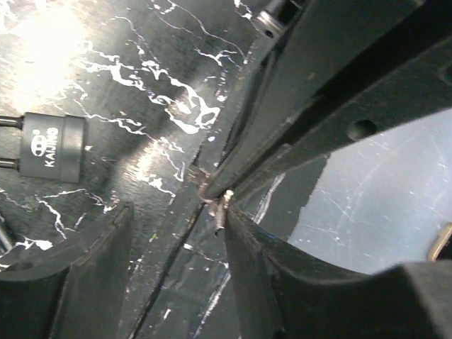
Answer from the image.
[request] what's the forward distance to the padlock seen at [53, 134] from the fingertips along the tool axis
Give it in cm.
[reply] 9.9 cm
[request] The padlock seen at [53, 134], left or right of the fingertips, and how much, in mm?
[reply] left: 101 mm
